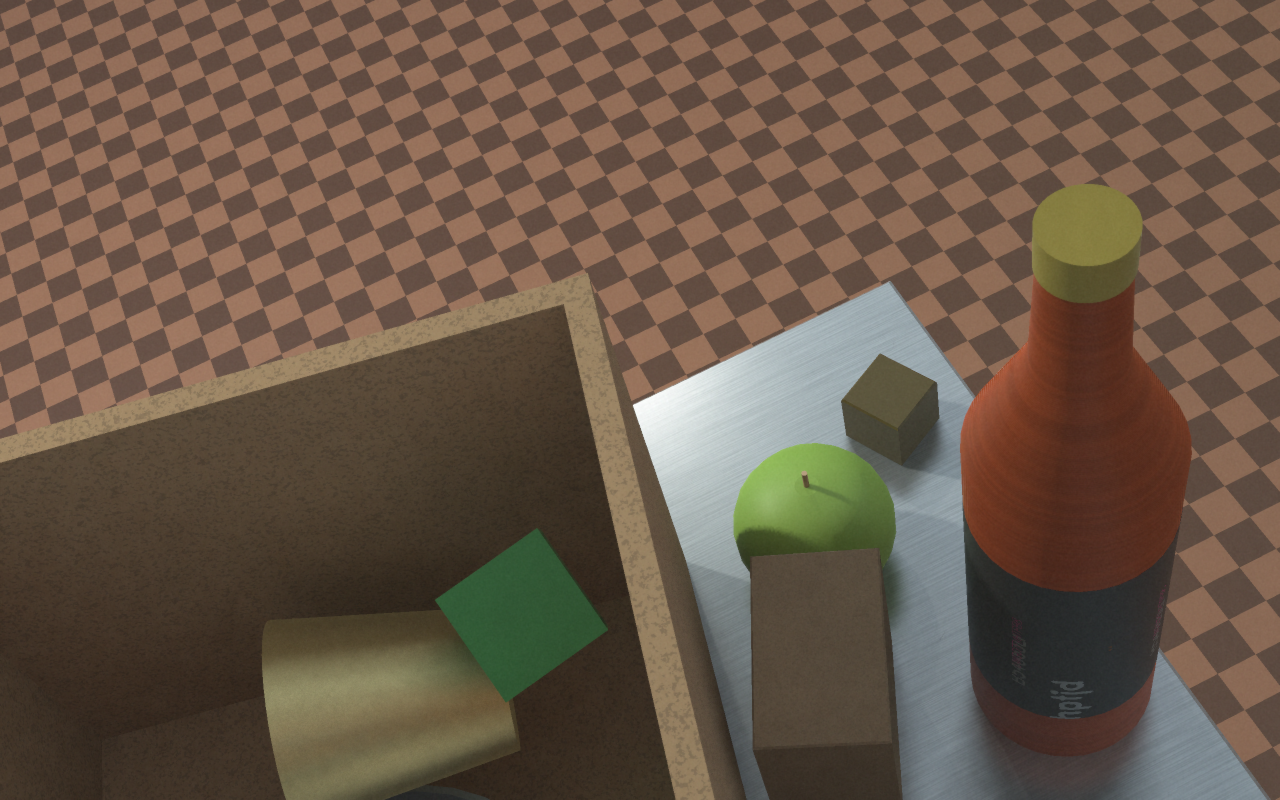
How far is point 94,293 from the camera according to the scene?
6.889ft

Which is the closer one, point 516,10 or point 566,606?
point 566,606

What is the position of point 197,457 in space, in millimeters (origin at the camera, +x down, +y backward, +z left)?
(22, -609, 166)

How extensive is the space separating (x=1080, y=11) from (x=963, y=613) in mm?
1512

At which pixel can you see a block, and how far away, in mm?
(522,614), 593 mm

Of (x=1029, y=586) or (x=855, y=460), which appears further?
(x=855, y=460)

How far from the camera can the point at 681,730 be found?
0.480 meters

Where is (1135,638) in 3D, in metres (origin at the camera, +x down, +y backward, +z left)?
(0.088, -0.599, -0.184)

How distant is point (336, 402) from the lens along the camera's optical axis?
599 millimetres

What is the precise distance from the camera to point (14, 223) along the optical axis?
2203 millimetres

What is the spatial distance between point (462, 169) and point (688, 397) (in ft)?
4.405

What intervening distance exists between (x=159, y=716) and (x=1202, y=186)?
1.462 metres

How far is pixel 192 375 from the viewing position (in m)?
1.989

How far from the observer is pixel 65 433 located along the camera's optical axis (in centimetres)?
59.0

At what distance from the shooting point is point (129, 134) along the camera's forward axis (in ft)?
7.418

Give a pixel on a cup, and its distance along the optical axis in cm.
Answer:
(377,705), 62.5 cm

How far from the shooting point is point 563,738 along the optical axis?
0.722 m

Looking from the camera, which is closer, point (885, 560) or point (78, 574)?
point (78, 574)

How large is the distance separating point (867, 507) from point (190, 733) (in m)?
0.334
